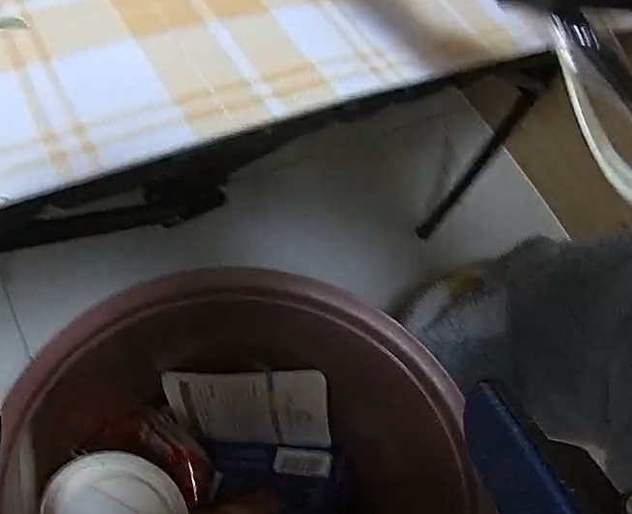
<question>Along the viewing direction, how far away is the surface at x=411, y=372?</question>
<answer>Depth: 32.8 centimeters.</answer>
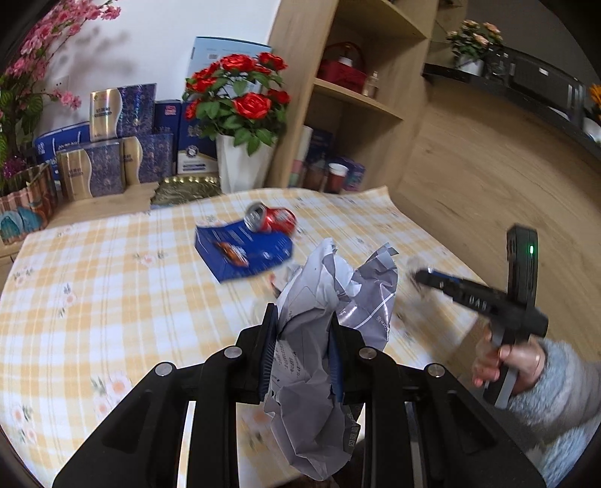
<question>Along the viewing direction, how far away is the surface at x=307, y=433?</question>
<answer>Depth: 9.9 centimeters.</answer>
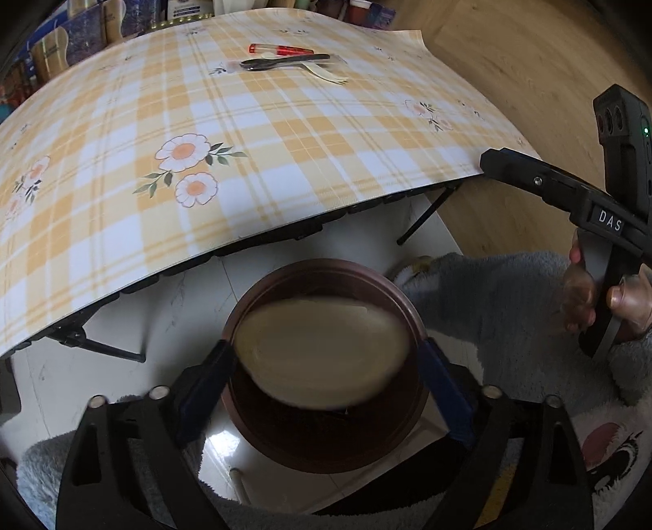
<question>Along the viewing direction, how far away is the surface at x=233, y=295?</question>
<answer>Depth: 59.7 centimeters.</answer>
